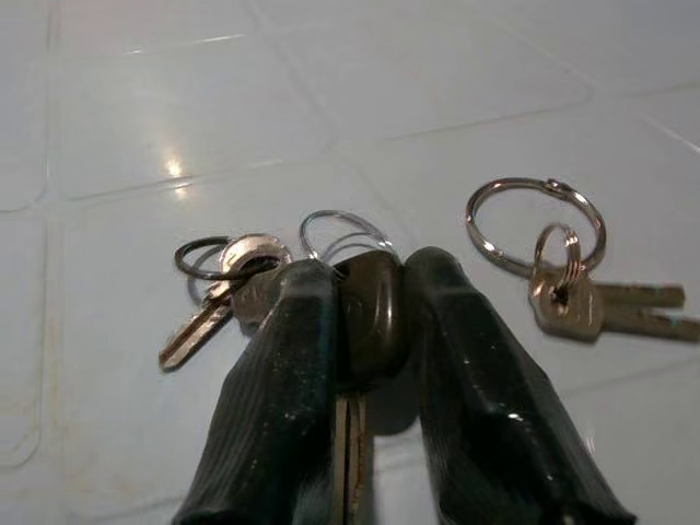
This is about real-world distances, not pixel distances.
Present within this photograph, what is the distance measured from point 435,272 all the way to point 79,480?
0.084 m

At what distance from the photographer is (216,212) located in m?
0.134

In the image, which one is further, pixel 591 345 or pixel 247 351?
pixel 591 345

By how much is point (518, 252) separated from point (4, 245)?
14.8 cm

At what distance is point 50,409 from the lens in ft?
0.325

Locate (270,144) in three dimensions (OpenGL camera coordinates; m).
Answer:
(-0.028, 0.039, -0.154)

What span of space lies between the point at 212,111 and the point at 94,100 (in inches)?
1.94

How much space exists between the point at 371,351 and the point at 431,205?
61 mm

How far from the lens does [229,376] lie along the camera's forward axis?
7.2 cm

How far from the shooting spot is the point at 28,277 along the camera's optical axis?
0.397 ft

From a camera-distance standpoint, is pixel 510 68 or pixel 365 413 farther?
pixel 510 68

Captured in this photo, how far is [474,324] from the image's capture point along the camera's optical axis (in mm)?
71

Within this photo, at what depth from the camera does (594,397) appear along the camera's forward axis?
0.326 feet

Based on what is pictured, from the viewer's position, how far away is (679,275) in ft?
0.388

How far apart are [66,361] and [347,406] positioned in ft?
0.227

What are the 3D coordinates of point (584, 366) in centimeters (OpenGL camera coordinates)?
(5.5, -2.6, -10.4)

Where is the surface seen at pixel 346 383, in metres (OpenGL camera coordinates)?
(-0.001, -0.026, -0.093)

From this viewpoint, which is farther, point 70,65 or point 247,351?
point 70,65

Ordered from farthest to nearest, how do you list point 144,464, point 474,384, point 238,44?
point 238,44 > point 144,464 > point 474,384

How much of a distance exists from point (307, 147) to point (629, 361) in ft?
0.372

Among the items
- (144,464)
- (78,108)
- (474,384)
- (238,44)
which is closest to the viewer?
(474,384)

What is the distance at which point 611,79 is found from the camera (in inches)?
7.12

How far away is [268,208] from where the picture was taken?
0.444 feet
